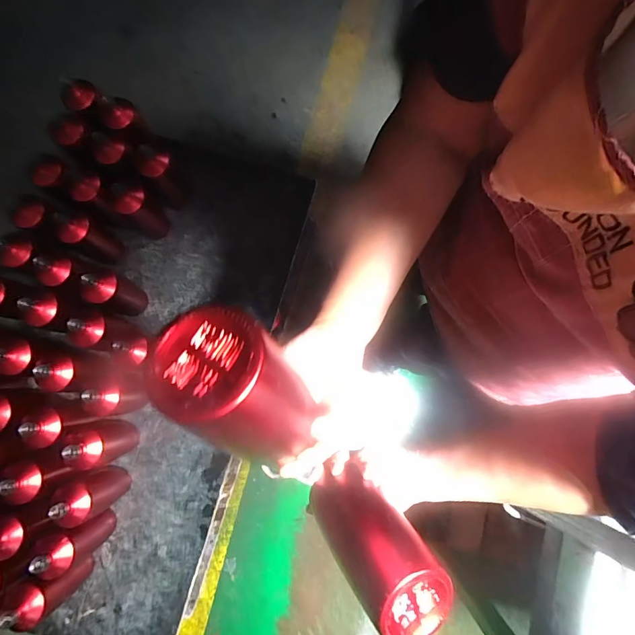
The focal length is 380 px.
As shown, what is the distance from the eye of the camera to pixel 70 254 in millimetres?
893

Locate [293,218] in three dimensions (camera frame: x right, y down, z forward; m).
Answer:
(-0.064, -0.265, 1.011)

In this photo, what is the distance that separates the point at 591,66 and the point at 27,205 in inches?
39.34

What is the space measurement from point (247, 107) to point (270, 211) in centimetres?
54.2

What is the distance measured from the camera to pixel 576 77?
0.513ft

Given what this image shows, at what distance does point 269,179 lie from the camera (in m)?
0.988

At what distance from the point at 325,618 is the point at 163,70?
195.2cm

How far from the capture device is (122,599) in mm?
838

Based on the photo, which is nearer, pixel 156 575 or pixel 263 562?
pixel 156 575

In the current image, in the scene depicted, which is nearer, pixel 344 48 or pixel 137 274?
pixel 137 274

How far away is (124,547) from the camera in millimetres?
860

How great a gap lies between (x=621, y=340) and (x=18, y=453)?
950 millimetres

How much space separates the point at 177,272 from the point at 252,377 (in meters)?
0.835

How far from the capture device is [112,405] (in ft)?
2.459

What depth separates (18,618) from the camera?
2.202ft

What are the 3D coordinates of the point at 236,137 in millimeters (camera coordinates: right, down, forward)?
(-278, -618, 1302)

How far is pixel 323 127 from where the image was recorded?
1398 millimetres

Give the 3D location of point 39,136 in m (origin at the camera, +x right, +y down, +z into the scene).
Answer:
(-0.827, -0.539, 1.127)

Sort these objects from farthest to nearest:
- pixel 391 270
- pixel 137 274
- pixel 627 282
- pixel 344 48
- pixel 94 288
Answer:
pixel 344 48 > pixel 137 274 > pixel 94 288 > pixel 391 270 > pixel 627 282

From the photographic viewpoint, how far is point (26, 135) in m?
1.117

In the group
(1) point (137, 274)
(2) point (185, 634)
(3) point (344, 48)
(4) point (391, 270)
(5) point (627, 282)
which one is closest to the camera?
(5) point (627, 282)

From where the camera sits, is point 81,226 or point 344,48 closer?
point 81,226

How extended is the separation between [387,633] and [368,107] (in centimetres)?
158.0
